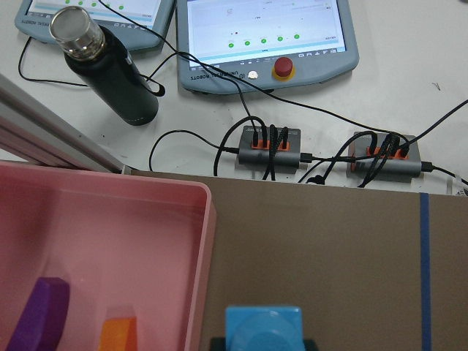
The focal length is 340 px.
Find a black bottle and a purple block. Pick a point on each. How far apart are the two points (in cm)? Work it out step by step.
Black bottle: pixel (96, 55), depth ≈ 41.1 cm
Purple block: pixel (39, 328), depth ≈ 37.5 cm
Difference in the image plane ≈ 32.1 cm
Depth difference = 41.1 − 37.5 = 3.6 cm
Distance = √(difference in the image plane² + depth difference²) = √(32.1² + 3.6²) = 32.3 cm
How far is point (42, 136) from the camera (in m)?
0.276
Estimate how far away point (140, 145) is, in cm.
58.1
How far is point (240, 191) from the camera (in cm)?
43.1
